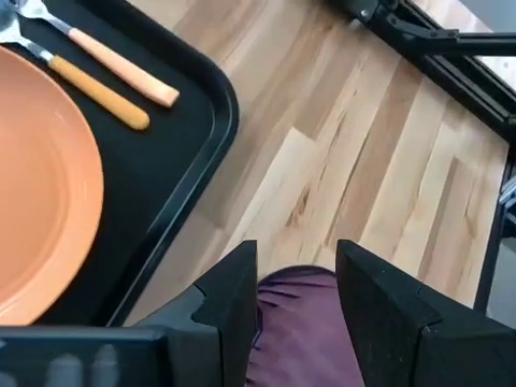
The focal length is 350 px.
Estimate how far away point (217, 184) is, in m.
0.349
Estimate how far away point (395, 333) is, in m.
0.069
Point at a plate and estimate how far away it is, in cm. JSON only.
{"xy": [14, 182], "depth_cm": 27.7}
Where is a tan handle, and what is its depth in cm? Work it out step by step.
Pixel: (151, 86)
Opposite edges: (68, 35), (175, 101)
Apparent size = √((175 - 68)² + (101 - 35)²) = 126 px
Real size ≈ 11.1 cm
Distance from the camera = focal length · real size / apparent size = 350 · 11.1 / 126 = 30.8 cm
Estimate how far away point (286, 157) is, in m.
0.385
